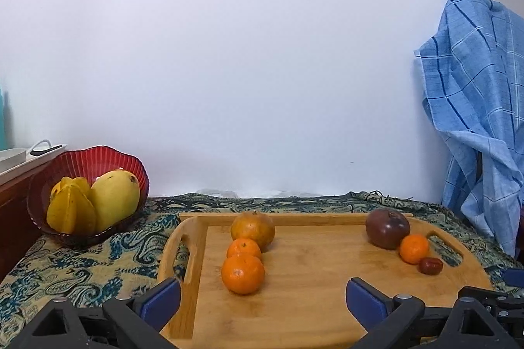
Q: Counting sideways only, which of the brownish round fruit @ column 253, row 229 or the starfruit @ column 71, row 208 sits farther from the right side of the frame?
A: the starfruit
Q: From the camera's view, which of left or right makes the statement 'the starfruit @ column 71, row 208 lies to the ___ of the dark purple fruit @ column 387, row 228' untrue?
A: right
